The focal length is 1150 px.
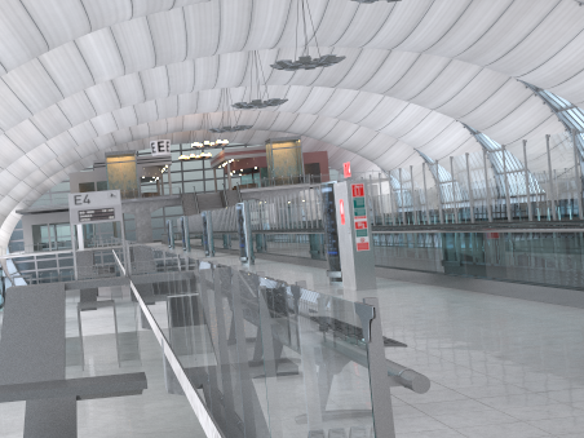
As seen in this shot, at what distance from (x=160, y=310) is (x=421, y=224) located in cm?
1219

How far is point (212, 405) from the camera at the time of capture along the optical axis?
24.4 feet

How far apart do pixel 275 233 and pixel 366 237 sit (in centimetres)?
1662

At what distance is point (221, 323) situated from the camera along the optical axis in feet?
20.8

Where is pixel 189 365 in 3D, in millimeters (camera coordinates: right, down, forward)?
(-850, 1207, 9440)

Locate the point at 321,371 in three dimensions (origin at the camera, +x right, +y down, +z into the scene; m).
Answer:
(0.08, 0.45, 3.42)

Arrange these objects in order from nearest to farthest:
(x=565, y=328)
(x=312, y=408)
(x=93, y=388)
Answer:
(x=312, y=408) < (x=565, y=328) < (x=93, y=388)

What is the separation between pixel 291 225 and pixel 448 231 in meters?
24.3

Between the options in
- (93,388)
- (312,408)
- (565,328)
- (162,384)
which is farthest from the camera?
(162,384)

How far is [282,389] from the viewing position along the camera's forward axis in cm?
425

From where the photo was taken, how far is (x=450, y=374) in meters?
8.88

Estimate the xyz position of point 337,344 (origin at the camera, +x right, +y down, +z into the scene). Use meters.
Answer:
(0.12, 0.34, 3.14)

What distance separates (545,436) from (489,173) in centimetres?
1469

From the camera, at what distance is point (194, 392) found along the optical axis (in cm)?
931

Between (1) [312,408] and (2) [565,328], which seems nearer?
(1) [312,408]

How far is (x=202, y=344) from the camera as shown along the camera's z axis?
7867mm

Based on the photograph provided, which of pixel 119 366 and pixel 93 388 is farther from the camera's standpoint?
pixel 119 366

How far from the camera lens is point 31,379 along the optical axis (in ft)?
88.7

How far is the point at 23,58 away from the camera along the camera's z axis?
49564 millimetres

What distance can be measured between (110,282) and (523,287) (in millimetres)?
19417

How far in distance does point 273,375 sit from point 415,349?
20.5ft

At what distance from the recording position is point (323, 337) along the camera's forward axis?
3335 mm
